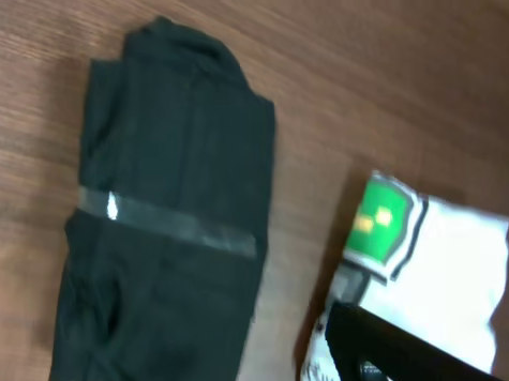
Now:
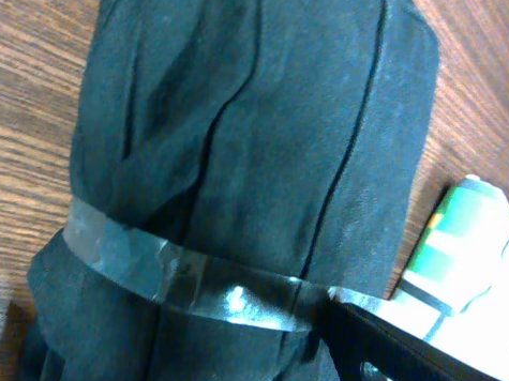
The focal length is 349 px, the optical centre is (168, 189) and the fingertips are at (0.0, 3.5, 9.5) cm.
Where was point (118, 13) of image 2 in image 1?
[88, 111]
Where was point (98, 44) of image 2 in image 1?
[84, 126]
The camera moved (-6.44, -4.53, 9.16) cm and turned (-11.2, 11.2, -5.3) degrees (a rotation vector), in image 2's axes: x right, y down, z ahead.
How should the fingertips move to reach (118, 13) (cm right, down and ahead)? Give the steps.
Match in image 1: (88, 111)
Lens distortion: small
With the camera's turn undone = (88, 111) rotated by (11.2, -11.2, 5.3) degrees = (15, 15)
Parallax in x = 15 - 118 = -103 px
Pixels from centre = 15 - 168 = -153 px
Depth = (focal length · move right - pixels from centre · move ahead) / parallax = (349 · (-6.44) - (-153) · 9.16) / (-103) = (-2247.56 - (-1401.48)) / (-103) = -846.08 / (-103) = 8.2 cm
Right of the camera = (x - centre x) · depth / focal length = (118 - 168) · 8.2 / 349 = -1.2 cm
Down from the camera = (y - centre y) · depth / focal length = (13 - 189) · 8.2 / 349 = -4.1 cm
Offset = (right, down, depth) - fingertips = (-1.2, -4.1, 8.2) - (0.0, 3.5, 9.5) = (-1.2, -7.6, -1.3) cm
Between the fingers? no
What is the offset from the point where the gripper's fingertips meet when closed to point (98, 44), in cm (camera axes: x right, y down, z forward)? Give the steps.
Match in image 1: (84, 126)
Lens distortion: small
With the camera's turn undone = (84, 126) rotated by (11.2, -11.2, 5.3) degrees = (10, 32)
Parallax in x = 10 - 98 = -88 px
Pixels from centre = 10 - 168 = -158 px
Depth = (focal length · move right - pixels from centre · move ahead) / parallax = (349 · (-6.44) - (-158) · 9.16) / (-88) = (-2247.56 - (-1447.28)) / (-88) = -800.28 / (-88) = 9.1 cm
Right of the camera = (x - centre x) · depth / focal length = (98 - 168) · 9.1 / 349 = -1.8 cm
Down from the camera = (y - centre y) · depth / focal length = (44 - 189) · 9.1 / 349 = -3.8 cm
Offset = (right, down, depth) - fingertips = (-1.8, -3.8, 9.1) - (0.0, 3.5, 9.5) = (-1.8, -7.3, -0.4) cm
Between the fingers? no
